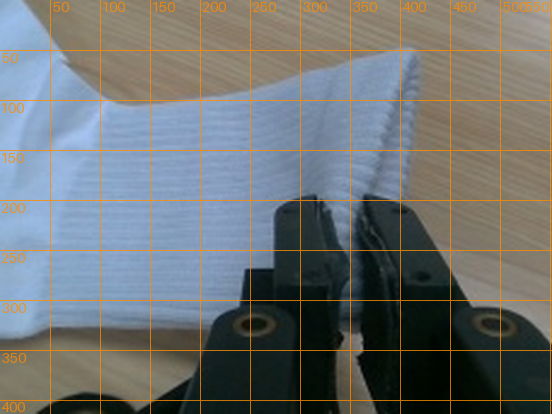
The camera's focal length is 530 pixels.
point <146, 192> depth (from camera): 15.7 centimeters.
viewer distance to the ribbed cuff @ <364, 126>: 11.0 centimeters.
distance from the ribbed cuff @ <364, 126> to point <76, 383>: 10.2 centimeters.
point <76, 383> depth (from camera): 14.3 centimeters.
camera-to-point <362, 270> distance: 9.2 centimeters.
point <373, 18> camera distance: 19.5 centimeters.
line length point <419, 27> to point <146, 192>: 11.5 centimeters.
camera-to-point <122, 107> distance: 17.8 centimeters.
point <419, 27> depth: 19.1 centimeters.
